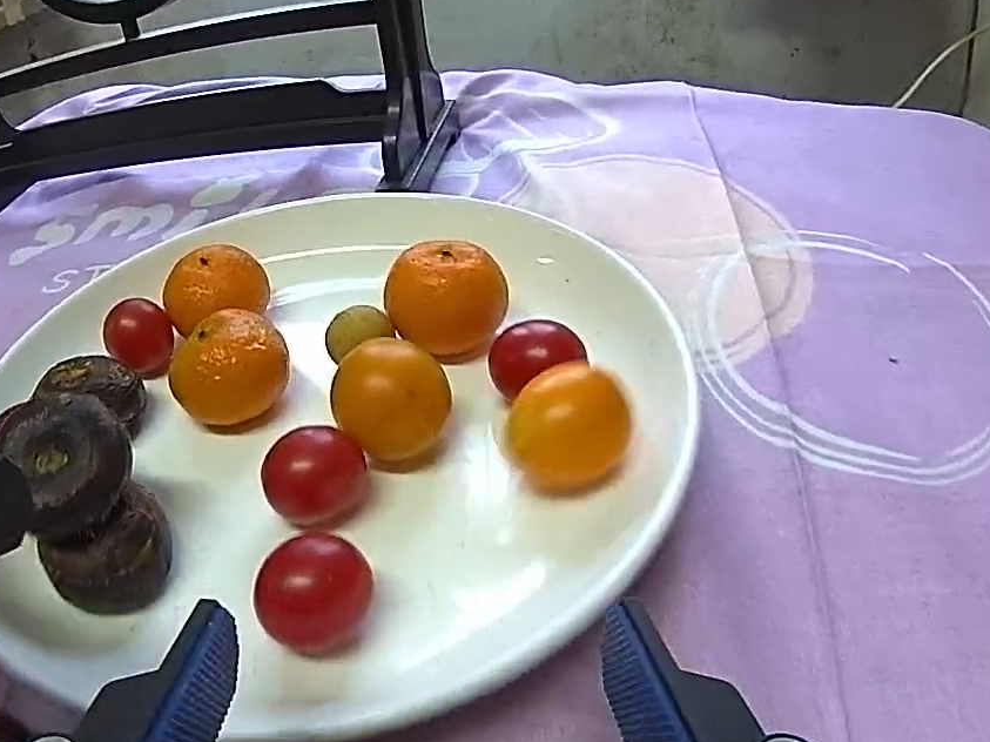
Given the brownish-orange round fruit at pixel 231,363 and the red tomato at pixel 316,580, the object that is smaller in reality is the red tomato.
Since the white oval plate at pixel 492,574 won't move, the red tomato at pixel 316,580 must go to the right in the image to meet it.
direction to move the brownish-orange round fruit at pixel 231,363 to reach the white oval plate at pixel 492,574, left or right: right
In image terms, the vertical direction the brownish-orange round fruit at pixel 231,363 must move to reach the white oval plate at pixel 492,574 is down.
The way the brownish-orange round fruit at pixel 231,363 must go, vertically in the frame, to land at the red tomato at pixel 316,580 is down.
